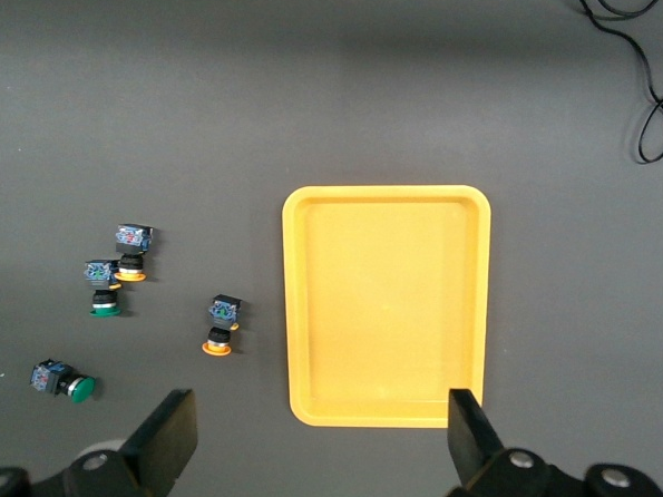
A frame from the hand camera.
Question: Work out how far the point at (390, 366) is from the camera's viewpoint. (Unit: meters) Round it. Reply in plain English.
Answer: The point at (390, 366) is at a depth of 0.61 meters.

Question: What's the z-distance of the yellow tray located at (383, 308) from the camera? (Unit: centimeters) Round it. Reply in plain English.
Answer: Along the camera's viewing axis, the yellow tray located at (383, 308) is 60 centimeters out.

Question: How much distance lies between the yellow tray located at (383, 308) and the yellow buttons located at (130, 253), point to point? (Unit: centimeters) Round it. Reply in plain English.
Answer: The yellow buttons located at (130, 253) lies at a distance from the yellow tray located at (383, 308) of about 36 centimeters.

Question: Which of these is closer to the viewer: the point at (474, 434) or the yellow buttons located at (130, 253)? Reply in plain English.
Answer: For the point at (474, 434) versus the yellow buttons located at (130, 253), closer to the camera is the point at (474, 434).

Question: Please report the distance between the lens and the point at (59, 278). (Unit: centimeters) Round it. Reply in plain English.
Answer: The distance from the camera to the point at (59, 278) is 64 centimeters.

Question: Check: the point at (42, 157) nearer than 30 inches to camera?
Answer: yes

